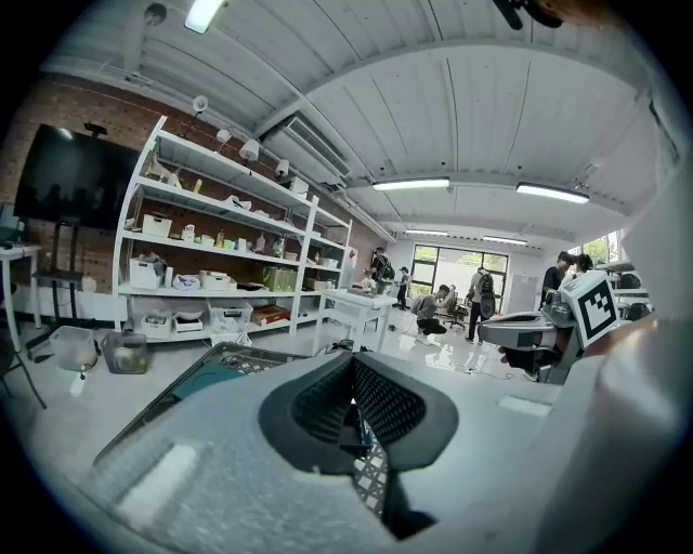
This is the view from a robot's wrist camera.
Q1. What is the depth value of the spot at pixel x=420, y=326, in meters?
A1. 2.851 meters

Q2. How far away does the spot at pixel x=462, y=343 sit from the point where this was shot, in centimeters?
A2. 276.1 centimeters

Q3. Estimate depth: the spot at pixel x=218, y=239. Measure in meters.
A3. 1.308 meters

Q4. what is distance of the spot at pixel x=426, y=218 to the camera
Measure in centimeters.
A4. 403.3 centimeters

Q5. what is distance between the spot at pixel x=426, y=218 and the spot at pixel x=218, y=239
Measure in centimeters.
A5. 443.5 centimeters

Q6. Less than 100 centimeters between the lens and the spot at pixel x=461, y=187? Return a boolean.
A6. false

